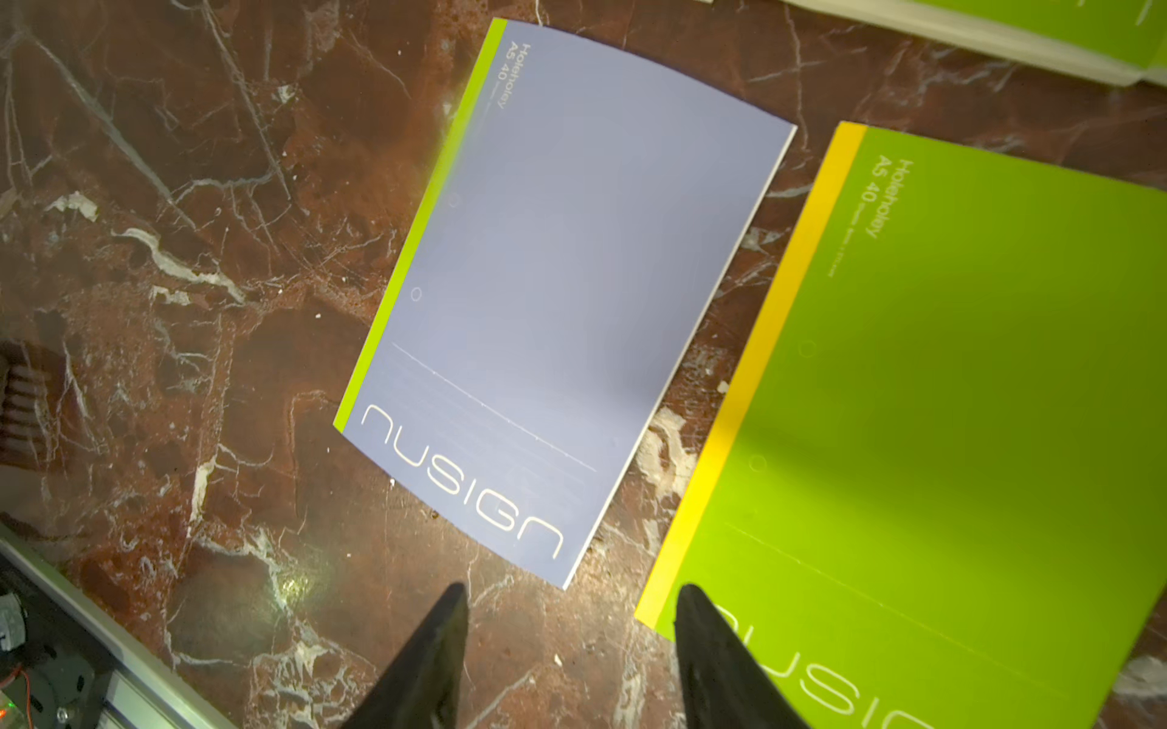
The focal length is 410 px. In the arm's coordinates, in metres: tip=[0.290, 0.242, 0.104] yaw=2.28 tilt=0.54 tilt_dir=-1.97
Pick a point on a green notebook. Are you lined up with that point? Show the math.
Green notebook: pixel (946, 411)
Where the gripper would land: (629, 488)
Gap right in the picture ≈ 0.120 m
Gap up in the picture ≈ 0.035 m
Picture right, in the arm's axes = (cos(yaw), sin(yaw)) = (cos(2.28), sin(2.28)) = (-0.651, 0.759)
Picture up, in the arm's axes = (-sin(yaw), cos(yaw)) = (-0.759, -0.651)
Move = gap right · picture right + gap up · picture up = 0.120 · (-0.651, 0.759) + 0.035 · (-0.759, -0.651) = (-0.105, 0.068) m
Goal = tip + move = (0.290, 0.242) + (-0.105, 0.068) = (0.185, 0.310) m
Length of the move = √((-0.105)² + 0.068²) = 0.125 m
Lined up (within 0.02 m)? 0.125 ≥ 0.02, so no
